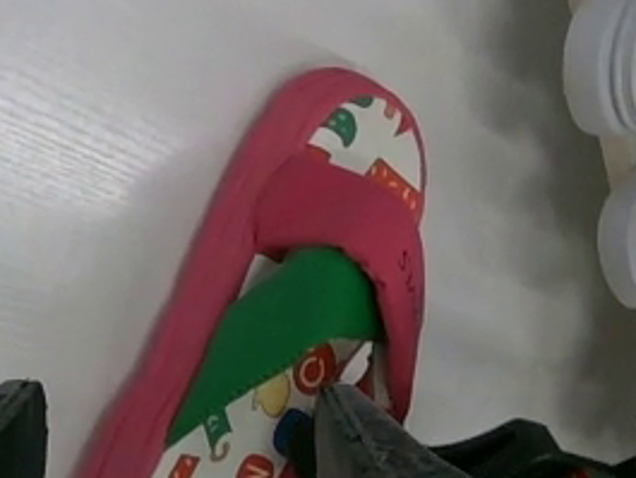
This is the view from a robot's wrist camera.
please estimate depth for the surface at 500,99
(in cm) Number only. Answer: 53.5
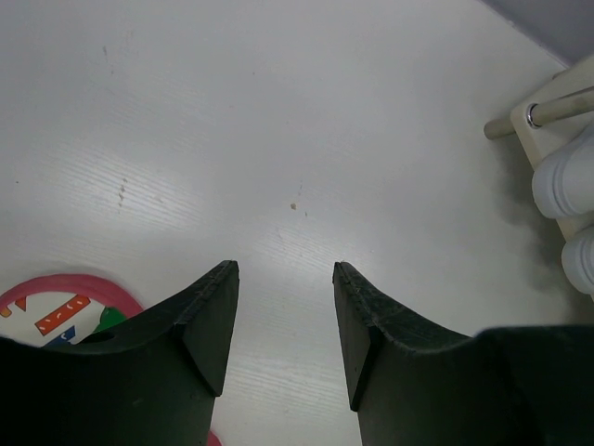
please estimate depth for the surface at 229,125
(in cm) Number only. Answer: 36.6
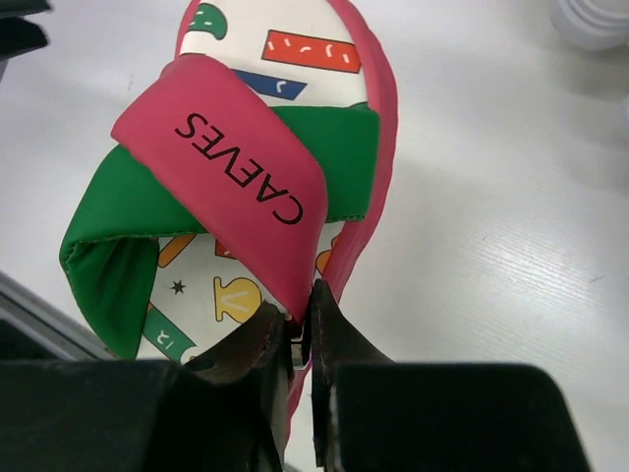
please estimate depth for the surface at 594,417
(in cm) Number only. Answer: 32.1
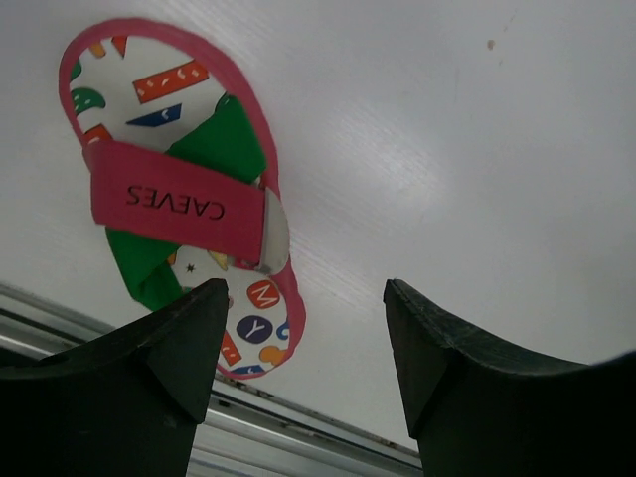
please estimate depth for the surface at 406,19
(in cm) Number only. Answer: 26.3
